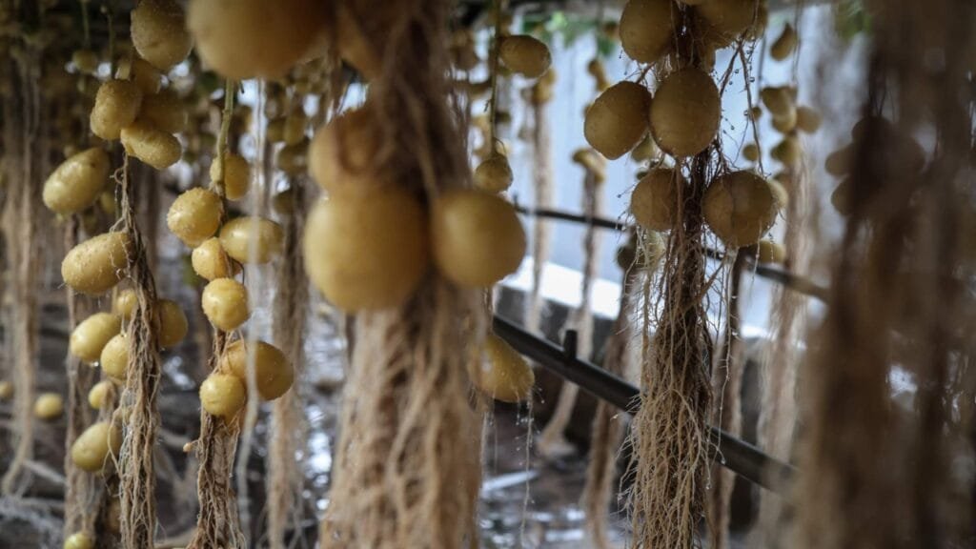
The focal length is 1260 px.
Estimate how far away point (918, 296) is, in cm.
32.5
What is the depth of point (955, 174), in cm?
32.4
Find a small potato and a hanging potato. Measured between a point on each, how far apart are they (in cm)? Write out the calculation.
Small potato: at (476, 237), depth ≈ 32.3 cm
Hanging potato: at (367, 248), depth ≈ 32.3 cm
Gap in the image plane ≈ 2.8 cm
Depth gap = 32.3 − 32.3 = 0.0 cm
Straight-line distance = √(gap in the image plane² + depth gap²) = √(2.8² + 0.0²) = 2.8 cm
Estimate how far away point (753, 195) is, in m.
0.451
